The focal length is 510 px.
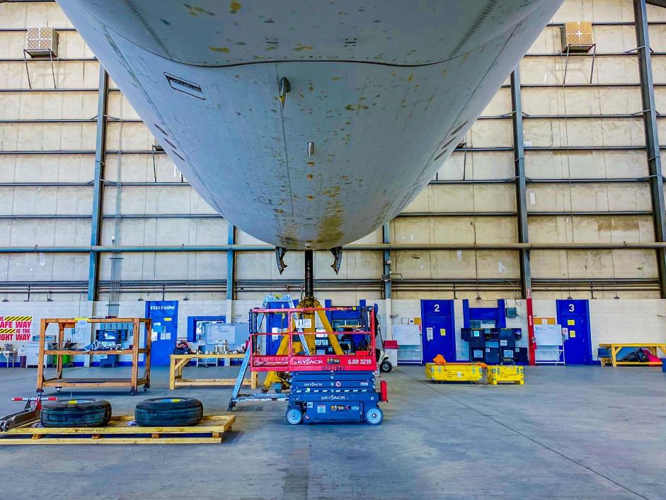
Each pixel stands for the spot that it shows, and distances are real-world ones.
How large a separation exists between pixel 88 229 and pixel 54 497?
1457 cm

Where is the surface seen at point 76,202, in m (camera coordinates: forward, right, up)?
(17.29, -8.99, 1.68)

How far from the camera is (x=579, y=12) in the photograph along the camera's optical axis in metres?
18.7

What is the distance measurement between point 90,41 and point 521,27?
249 centimetres

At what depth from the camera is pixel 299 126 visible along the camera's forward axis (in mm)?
2749

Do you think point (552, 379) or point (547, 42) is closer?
point (552, 379)

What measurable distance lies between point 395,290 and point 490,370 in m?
5.54

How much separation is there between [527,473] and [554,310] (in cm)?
1323

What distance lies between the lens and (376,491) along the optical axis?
14.9 ft

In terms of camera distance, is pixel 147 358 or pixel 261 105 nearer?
pixel 261 105

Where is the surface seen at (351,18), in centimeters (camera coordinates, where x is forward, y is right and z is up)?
(166, 6, 77)

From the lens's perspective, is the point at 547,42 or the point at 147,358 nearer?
the point at 147,358

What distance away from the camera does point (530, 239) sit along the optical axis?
17.8 meters

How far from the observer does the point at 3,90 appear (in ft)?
57.0

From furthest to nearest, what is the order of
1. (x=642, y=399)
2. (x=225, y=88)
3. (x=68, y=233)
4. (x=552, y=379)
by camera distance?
(x=68, y=233) → (x=552, y=379) → (x=642, y=399) → (x=225, y=88)

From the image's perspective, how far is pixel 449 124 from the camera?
11.9ft

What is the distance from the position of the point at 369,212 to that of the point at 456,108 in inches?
80.6

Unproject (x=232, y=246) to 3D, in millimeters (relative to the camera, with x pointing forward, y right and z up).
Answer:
(16888, -3384, 146)

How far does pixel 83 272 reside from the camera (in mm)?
17092

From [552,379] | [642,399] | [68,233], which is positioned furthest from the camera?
[68,233]

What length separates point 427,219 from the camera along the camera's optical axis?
17.7 m

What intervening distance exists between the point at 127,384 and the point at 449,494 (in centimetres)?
695

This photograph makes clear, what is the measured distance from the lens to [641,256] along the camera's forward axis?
17759 mm
